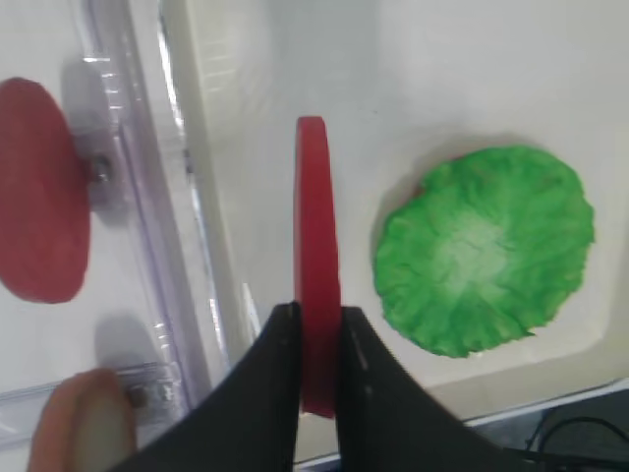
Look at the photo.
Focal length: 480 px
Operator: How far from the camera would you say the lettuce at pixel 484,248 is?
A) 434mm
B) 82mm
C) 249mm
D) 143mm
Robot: C) 249mm
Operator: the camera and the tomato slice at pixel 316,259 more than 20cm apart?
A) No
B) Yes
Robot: A) No
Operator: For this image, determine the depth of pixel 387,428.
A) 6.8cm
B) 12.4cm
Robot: A) 6.8cm
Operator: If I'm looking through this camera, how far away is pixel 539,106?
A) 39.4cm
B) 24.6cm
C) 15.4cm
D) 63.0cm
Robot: B) 24.6cm
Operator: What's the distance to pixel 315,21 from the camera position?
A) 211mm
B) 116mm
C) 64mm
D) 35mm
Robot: A) 211mm
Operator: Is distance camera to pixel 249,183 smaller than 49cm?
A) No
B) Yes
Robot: B) Yes
